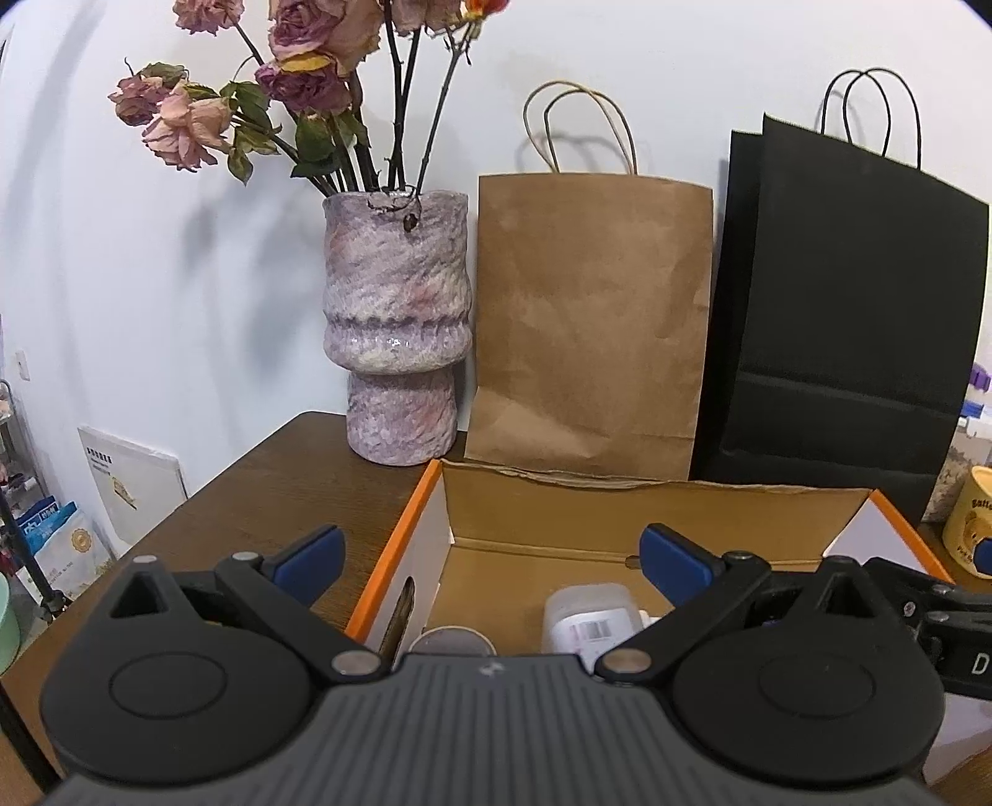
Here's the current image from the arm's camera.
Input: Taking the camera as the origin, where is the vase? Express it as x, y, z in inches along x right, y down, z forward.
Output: (-2.9, -3.5, 13.4)
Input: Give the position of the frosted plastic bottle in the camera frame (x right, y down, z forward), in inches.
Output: (1.5, 3.4, 7.0)
